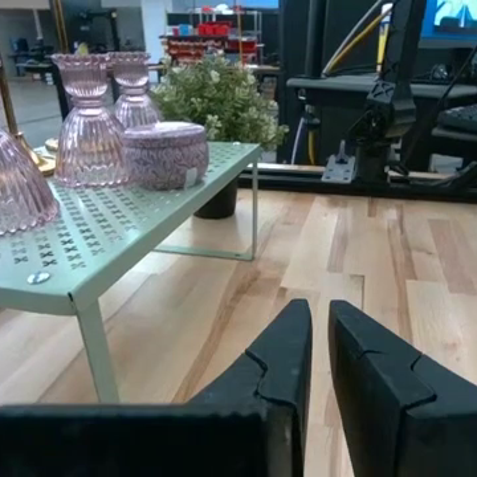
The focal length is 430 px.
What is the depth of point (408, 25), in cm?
58.9
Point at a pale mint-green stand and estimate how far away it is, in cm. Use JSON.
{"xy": [44, 270], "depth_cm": 20.1}
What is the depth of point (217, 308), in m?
0.404
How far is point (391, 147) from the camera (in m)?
0.678
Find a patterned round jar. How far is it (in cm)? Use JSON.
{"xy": [164, 145], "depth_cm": 31.5}
